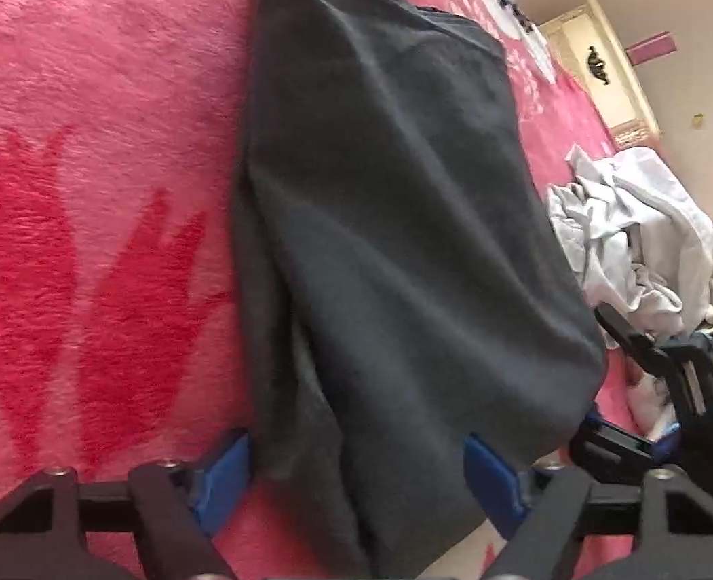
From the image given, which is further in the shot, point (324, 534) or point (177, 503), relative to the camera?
point (324, 534)

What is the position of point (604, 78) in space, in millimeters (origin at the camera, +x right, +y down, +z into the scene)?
(699, -614, 1231)

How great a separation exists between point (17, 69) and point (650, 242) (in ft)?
1.769

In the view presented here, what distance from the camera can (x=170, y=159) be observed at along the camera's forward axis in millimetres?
149

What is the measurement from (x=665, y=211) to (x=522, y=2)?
4.316 ft

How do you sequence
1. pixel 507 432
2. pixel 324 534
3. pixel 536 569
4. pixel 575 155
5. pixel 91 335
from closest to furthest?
pixel 536 569
pixel 91 335
pixel 324 534
pixel 507 432
pixel 575 155

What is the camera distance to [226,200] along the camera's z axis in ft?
0.533

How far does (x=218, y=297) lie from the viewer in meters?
0.151

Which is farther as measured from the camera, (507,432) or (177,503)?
(507,432)

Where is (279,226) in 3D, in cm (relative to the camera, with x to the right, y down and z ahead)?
(-2.4, -2.0, 16.0)

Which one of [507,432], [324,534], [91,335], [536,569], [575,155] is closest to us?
[536,569]

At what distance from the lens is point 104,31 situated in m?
0.140

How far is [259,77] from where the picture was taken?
0.557ft

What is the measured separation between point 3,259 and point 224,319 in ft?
0.226

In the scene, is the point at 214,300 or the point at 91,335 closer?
the point at 91,335

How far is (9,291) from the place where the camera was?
10.2cm

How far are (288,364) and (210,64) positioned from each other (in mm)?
114

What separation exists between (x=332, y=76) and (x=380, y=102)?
0.063 ft

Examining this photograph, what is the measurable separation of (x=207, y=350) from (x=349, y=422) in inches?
1.88

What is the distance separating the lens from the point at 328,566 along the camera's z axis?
14.1 centimetres

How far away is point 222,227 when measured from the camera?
159 mm

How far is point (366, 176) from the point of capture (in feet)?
0.557

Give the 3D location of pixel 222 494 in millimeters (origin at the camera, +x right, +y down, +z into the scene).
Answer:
(-30, 45, 102)
